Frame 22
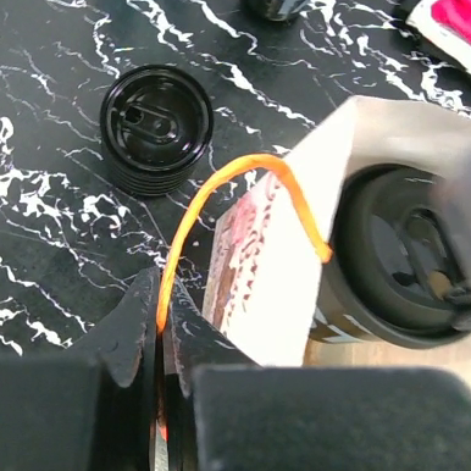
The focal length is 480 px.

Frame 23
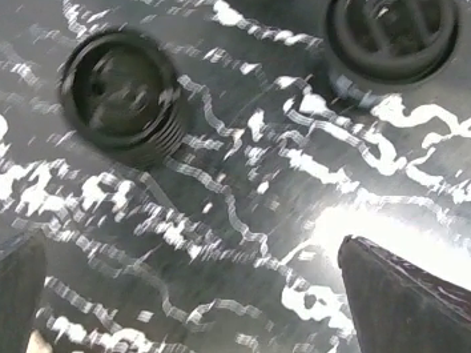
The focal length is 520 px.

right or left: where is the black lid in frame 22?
left
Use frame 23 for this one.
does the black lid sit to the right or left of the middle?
left
